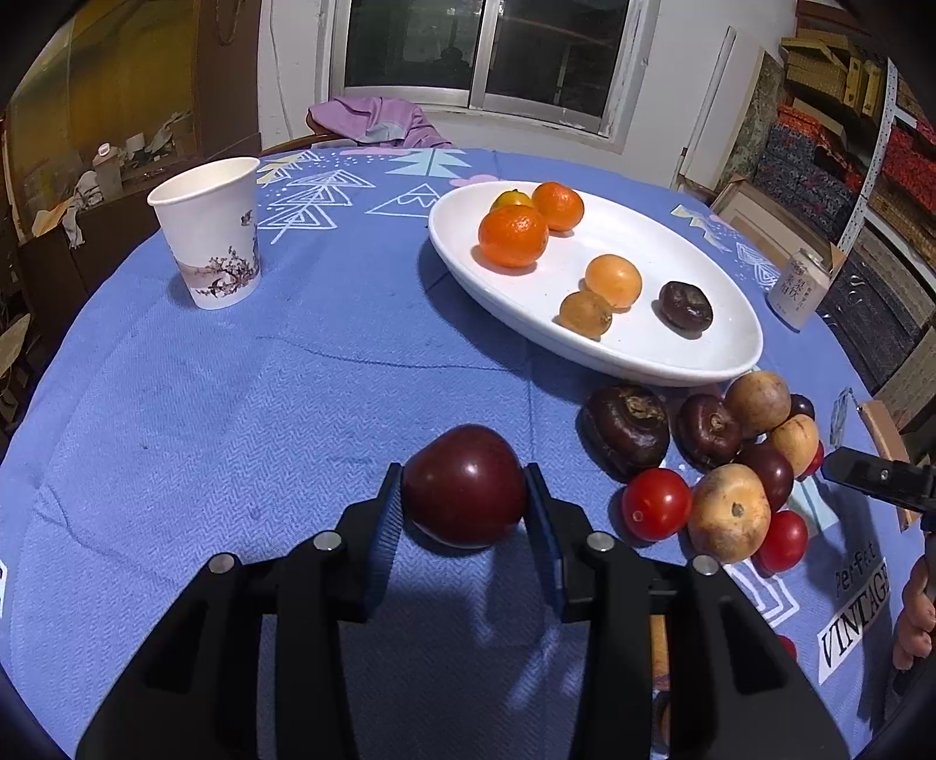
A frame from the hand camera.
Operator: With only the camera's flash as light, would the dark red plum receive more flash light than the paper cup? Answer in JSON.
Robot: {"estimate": "yes"}
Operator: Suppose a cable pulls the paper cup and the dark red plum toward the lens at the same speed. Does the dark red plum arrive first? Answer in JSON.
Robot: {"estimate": "yes"}
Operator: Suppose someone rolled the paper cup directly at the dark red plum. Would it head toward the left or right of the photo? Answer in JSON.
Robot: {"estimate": "right"}
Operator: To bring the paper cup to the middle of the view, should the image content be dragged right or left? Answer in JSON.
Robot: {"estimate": "right"}
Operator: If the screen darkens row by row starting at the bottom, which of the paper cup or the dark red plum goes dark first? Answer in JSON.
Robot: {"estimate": "the dark red plum"}
